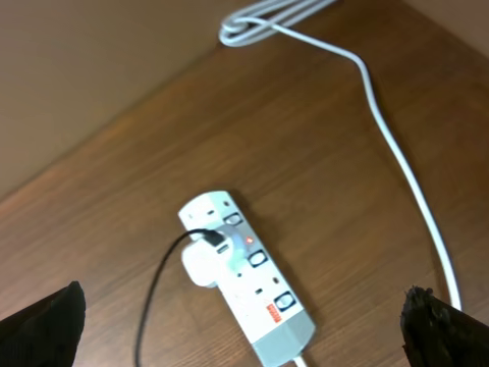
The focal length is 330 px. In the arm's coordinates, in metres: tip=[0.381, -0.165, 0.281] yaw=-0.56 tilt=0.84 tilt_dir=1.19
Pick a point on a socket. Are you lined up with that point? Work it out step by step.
Socket: at (262, 296)
Going straight down, the gripper lands at: (294, 316)
Gap right in the picture ≈ -0.033 m
Gap up in the picture ≈ 0.021 m
Picture right, in the arm's axes = (cos(yaw), sin(yaw)) = (cos(-0.56), sin(-0.56)) = (0.847, -0.531)
Picture up, in the arm's axes = (-sin(yaw), cos(yaw)) = (0.531, 0.847)
Move = gap right × picture right + gap up × picture up = -0.033 × (0.847, -0.531) + 0.021 × (0.531, 0.847) = (-0.017, 0.035) m
New position = tip + move = (0.381, -0.165) + (-0.017, 0.035) = (0.364, -0.130) m
Distance to move = √((-0.017)² + 0.035²) = 0.039 m
Lined up (within 0.02 m)? 0.039 ≥ 0.02, so no
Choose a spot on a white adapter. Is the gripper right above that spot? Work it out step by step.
White adapter: at (201, 259)
Going straight down, the gripper lands at: (294, 316)
Gap right in the picture ≈ -0.093 m
Gap up in the picture ≈ 0.055 m
Picture right, in the arm's axes = (cos(yaw), sin(yaw)) = (cos(-0.56), sin(-0.56)) = (0.847, -0.531)
Picture up, in the arm's axes = (-sin(yaw), cos(yaw)) = (0.531, 0.847)
Move = gap right × picture right + gap up × picture up = -0.093 × (0.847, -0.531) + 0.055 × (0.531, 0.847) = (-0.050, 0.096) m
New position = tip + move = (0.381, -0.165) + (-0.050, 0.096) = (0.331, -0.069) m
Distance to move = √((-0.050)² + 0.096²) = 0.108 m
Lined up (within 0.02 m)? 0.108 ≥ 0.02, so no
